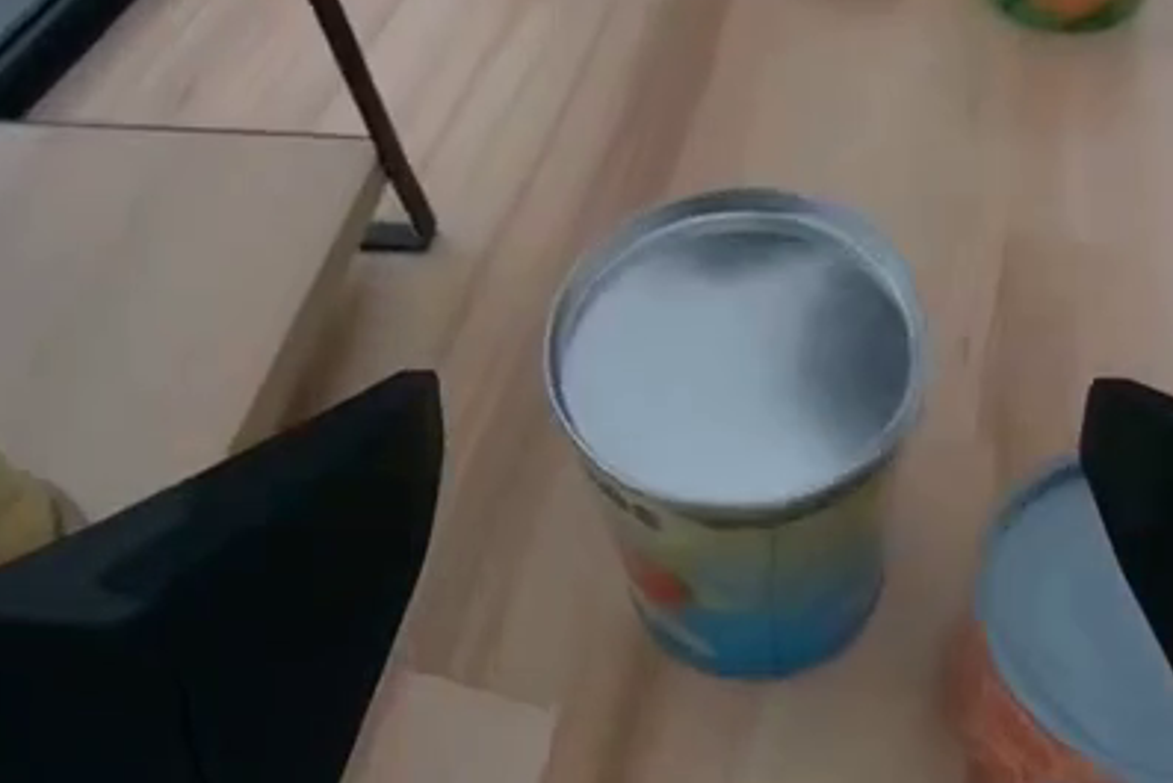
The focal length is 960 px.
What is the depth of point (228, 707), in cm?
6.6
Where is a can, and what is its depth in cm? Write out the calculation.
Position in the image: (737, 432)
Endpoints: (565, 434), (908, 434)
Size in pixels = 908 − 565 = 343 px
Physical size ≈ 5.8 cm
Distance = focal length × physical size / size in pixels = 960 × 5.8 / 343 = 16.2 cm
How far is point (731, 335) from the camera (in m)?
0.174
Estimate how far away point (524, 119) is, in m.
0.358
